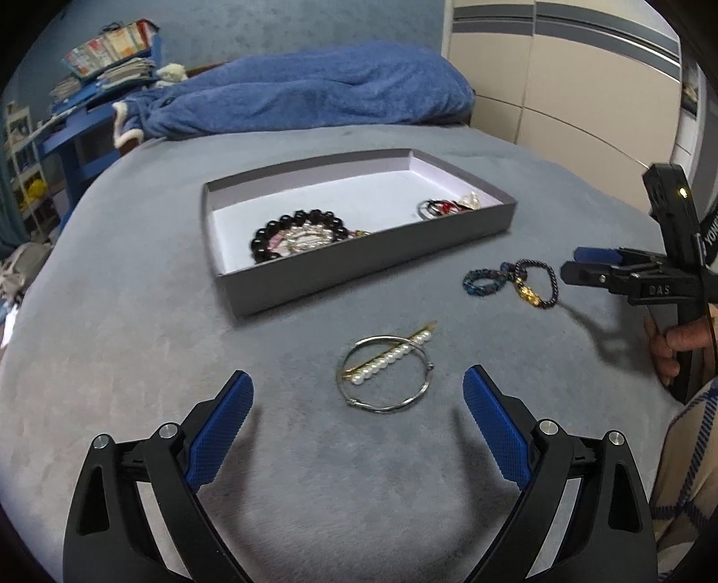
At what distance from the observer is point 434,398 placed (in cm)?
13.2

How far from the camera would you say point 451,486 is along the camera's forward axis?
0.097m

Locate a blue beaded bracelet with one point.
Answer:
(483, 280)

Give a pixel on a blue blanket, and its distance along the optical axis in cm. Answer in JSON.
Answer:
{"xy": [305, 93], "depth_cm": 76.2}

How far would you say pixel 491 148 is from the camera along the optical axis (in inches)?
26.08

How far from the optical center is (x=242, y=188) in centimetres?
28.1

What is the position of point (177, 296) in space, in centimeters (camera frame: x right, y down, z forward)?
(-13.8, 0.0, 17.7)

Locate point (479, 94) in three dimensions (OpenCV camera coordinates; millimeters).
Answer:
(778, -1313, 1313)

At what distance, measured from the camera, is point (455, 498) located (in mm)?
93

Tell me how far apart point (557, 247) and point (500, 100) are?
62.61 inches

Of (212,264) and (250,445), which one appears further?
(212,264)

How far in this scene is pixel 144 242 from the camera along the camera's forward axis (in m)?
0.233

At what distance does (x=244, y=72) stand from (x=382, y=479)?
51.85 inches

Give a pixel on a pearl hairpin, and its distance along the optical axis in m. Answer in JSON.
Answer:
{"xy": [390, 356], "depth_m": 0.150}

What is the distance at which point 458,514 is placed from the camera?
0.087 meters

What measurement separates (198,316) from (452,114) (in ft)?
3.712

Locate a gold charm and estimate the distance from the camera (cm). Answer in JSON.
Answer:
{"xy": [529, 296], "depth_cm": 18.8}

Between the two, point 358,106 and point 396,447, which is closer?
point 396,447

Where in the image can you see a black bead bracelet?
(269, 231)

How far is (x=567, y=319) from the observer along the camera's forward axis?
176mm

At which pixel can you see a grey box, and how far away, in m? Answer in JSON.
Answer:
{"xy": [359, 265], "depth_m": 0.187}

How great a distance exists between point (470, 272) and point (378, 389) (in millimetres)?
123
